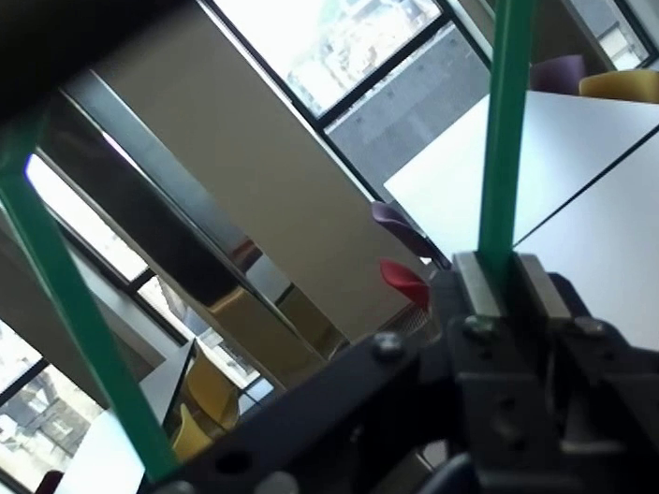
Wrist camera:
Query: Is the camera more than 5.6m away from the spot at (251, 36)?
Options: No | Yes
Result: No
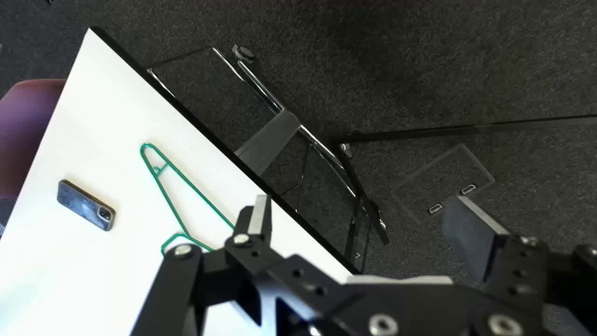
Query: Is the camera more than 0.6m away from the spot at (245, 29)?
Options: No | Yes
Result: Yes
